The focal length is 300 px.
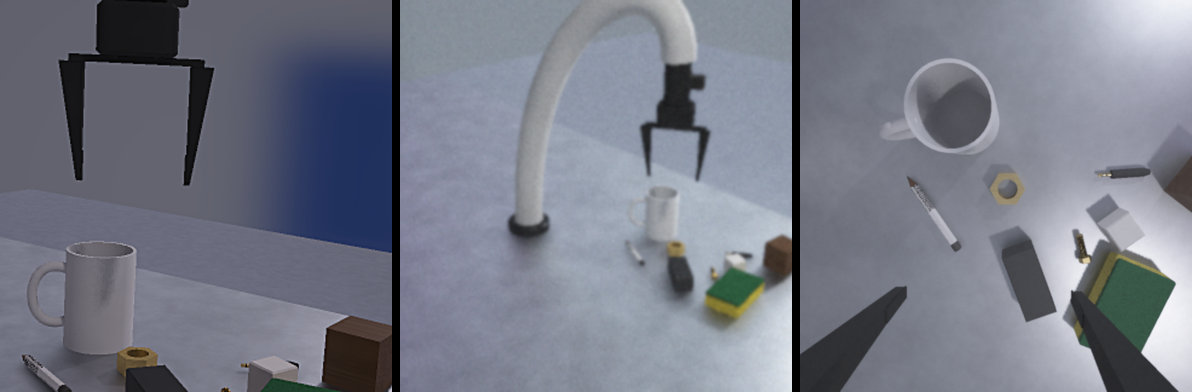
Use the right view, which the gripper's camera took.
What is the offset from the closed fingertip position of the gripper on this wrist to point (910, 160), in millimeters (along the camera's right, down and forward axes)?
(-88, -89, 175)

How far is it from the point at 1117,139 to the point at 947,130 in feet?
0.593

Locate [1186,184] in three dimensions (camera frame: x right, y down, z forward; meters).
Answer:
(0.189, -0.012, 0.294)

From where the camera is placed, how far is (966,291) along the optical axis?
34.7 centimetres

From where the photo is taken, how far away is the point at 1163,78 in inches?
12.23

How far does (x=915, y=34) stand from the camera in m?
0.316

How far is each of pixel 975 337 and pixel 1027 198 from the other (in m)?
0.174

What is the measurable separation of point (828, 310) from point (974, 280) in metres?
0.171

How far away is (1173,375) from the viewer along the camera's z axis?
1.148 ft

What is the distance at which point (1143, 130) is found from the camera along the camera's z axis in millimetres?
318

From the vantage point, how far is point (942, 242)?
0.341 m

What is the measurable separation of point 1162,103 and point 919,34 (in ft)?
0.860

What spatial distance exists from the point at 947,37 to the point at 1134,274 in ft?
1.018

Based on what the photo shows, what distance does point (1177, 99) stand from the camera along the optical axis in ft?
1.025

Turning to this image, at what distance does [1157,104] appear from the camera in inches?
12.36

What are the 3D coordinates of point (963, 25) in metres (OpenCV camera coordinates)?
(-0.034, -0.175, 0.313)

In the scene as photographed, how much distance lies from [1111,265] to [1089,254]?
2.7 centimetres

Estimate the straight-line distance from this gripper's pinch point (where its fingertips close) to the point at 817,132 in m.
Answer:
0.281

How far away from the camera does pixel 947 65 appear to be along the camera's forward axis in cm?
23.1

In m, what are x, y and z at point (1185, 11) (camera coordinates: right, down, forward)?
(0.192, -0.188, 0.302)
